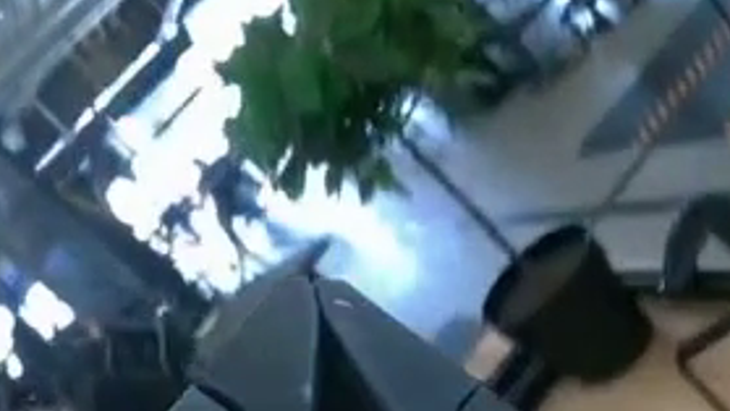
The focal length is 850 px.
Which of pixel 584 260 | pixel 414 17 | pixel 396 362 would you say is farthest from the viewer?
pixel 584 260

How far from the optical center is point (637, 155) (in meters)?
3.284

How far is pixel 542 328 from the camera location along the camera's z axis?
2.412ft

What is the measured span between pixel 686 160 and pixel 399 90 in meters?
2.562

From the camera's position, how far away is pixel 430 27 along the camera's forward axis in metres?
0.655

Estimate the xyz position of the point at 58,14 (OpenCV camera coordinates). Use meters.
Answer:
(-1.422, -0.888, 3.778)

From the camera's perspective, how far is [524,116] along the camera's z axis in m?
3.765

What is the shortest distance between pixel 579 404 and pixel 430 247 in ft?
8.864

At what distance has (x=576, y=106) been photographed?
3647mm

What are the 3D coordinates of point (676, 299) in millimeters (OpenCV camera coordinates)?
(254, 77, 759)

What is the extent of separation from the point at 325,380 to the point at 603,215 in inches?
125.93

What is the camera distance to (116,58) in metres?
3.845

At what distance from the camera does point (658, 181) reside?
3023 millimetres

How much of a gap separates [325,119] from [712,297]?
344mm

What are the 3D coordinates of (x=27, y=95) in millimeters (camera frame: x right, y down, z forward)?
(-1547, -502, 3722)

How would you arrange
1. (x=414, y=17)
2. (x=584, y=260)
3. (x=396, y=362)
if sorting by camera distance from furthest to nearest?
(x=584, y=260), (x=414, y=17), (x=396, y=362)

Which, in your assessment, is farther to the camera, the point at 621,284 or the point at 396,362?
the point at 621,284

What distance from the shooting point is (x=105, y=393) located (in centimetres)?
55.8

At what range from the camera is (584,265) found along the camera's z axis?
0.726 meters

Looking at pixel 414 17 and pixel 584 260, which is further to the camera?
pixel 584 260

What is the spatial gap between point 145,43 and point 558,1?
1.875 meters

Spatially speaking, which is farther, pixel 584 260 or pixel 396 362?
pixel 584 260

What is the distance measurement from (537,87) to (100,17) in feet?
6.550
